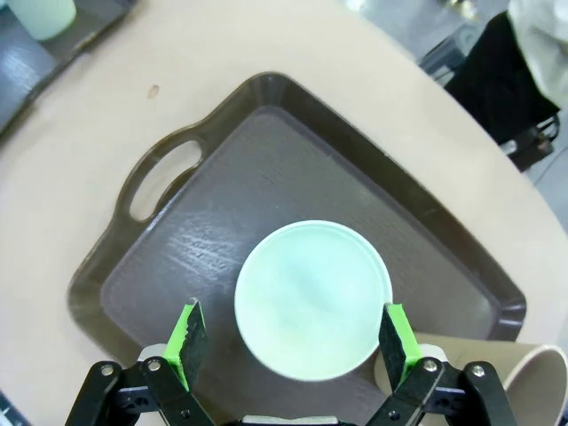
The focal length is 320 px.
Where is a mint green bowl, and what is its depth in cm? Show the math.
Position in the image: (312, 297)
Edge pixels: (286, 376), (336, 223)
Apparent size = sqrt((336 - 286)^2 + (376 - 223)^2) = 161 px
True size: about 11.2 cm
Distance from the camera = focal length * true size / apparent size = 320 * 11.2 / 161 = 22.3 cm
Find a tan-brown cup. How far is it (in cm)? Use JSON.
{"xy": [523, 377], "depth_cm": 16.4}
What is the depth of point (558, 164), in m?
1.483
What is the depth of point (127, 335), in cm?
23.9
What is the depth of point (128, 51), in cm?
28.1
